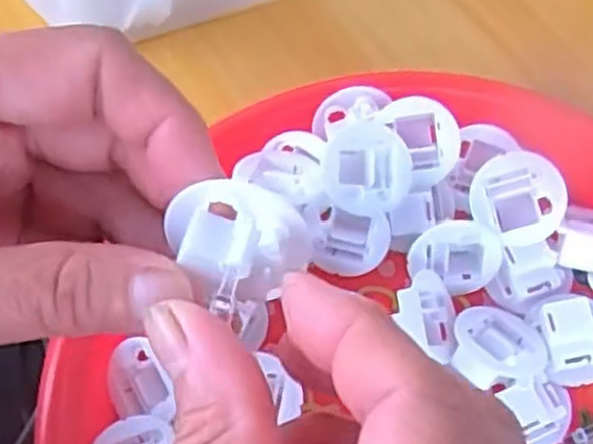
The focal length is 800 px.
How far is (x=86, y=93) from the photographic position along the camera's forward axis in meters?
0.176

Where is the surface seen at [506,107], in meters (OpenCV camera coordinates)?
(0.080, -0.044, 0.307)

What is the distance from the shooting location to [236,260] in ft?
0.563

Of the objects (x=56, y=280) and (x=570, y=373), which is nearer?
(x=56, y=280)

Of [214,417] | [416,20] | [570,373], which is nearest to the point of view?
[214,417]

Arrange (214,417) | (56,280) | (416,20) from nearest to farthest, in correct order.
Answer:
(214,417) < (56,280) < (416,20)

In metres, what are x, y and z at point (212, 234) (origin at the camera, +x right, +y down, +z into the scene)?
(-0.019, 0.003, 0.179)

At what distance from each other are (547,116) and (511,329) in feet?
0.273

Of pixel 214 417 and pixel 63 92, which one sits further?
pixel 63 92

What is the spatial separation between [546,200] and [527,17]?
4.66 inches

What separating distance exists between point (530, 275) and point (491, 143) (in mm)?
53

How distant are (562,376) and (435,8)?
0.572ft

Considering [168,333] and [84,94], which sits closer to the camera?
[168,333]

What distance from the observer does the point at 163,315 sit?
0.154m

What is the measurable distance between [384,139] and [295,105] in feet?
0.126

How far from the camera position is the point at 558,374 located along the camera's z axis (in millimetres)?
276

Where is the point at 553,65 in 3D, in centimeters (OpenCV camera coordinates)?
(11.6, -7.0, 36.2)

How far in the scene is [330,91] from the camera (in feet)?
0.996

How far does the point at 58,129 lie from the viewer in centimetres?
18.4

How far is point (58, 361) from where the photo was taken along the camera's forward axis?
0.913 ft

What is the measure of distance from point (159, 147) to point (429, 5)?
0.217 m

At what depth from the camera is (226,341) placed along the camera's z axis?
149 millimetres

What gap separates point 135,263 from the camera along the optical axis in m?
0.172
